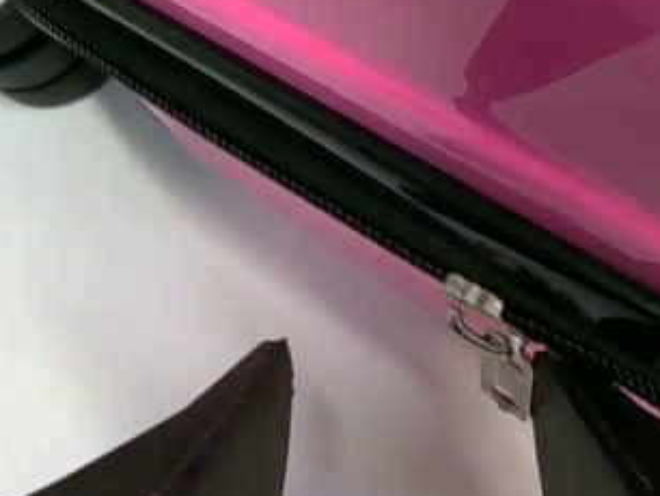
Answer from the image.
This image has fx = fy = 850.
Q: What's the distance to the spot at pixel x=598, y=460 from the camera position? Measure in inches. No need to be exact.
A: 4 in
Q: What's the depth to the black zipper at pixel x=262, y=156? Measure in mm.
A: 138 mm
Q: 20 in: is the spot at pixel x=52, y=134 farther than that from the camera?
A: no
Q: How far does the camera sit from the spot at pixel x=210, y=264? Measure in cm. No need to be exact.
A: 26 cm
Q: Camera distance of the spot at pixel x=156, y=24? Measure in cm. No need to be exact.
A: 13 cm
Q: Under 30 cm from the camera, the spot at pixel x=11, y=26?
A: yes
